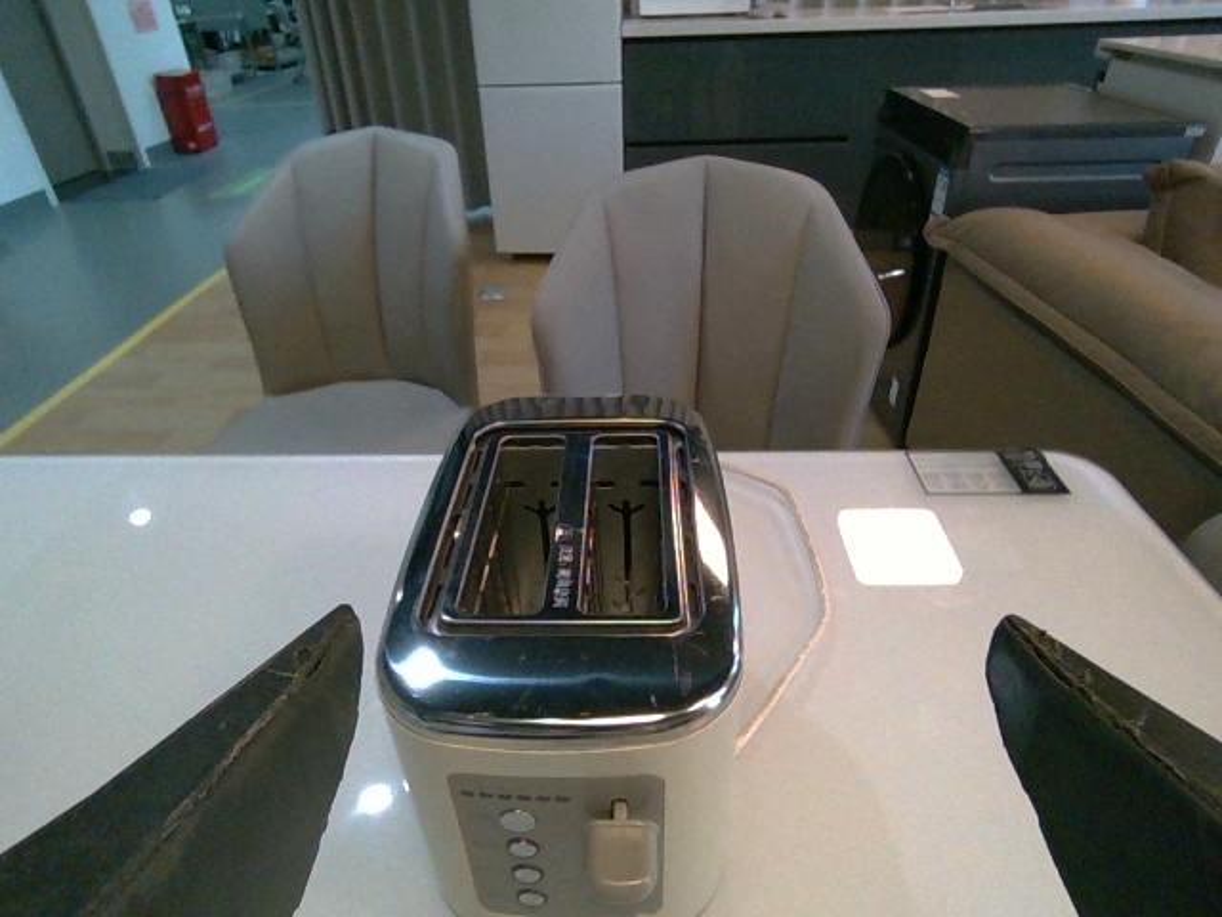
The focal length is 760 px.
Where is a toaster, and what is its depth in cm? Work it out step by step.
Location: (562, 648)
Opposite edges: (379, 656), (741, 656)
Span in pixels = 741 - 379 = 362 px
Actual span ≈ 14.1 cm
Distance from the camera = focal length × actual span / span in pixels = 760 × 14.1 / 362 = 29.6 cm
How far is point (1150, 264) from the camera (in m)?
1.261
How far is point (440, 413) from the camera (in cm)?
138.8
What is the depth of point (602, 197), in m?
1.086
